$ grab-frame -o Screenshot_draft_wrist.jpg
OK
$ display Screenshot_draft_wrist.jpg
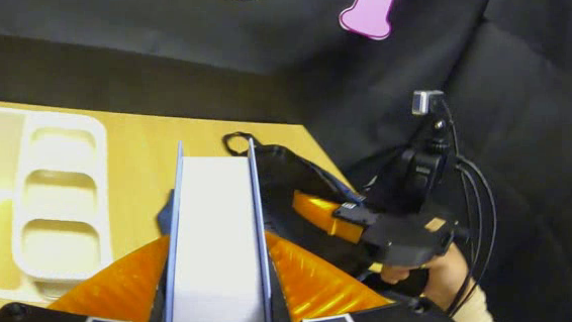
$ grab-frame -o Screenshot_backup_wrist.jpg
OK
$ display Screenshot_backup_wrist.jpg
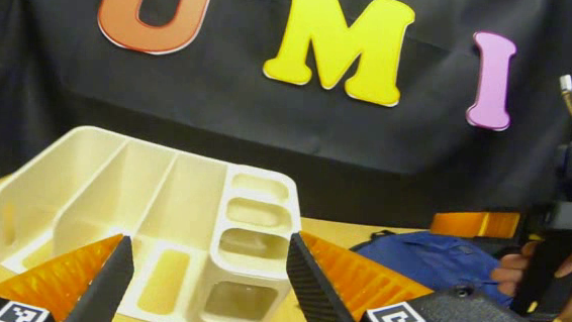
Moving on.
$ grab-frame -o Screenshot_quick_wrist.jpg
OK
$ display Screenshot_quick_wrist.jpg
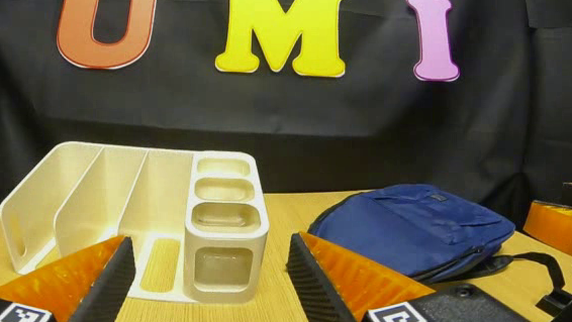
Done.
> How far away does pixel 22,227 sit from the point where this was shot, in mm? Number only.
365
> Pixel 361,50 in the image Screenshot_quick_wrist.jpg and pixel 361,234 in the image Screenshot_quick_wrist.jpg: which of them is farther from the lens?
pixel 361,50 in the image Screenshot_quick_wrist.jpg
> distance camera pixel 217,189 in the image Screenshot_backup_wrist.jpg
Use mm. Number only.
482
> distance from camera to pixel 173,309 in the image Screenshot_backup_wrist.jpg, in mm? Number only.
374
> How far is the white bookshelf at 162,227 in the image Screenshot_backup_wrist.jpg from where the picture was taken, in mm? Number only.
500
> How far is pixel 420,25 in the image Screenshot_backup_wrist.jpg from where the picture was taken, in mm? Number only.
741
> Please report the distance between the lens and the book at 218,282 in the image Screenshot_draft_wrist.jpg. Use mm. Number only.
111
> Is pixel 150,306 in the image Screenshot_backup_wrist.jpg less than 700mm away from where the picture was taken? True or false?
True
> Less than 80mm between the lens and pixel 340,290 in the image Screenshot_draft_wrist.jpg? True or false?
False
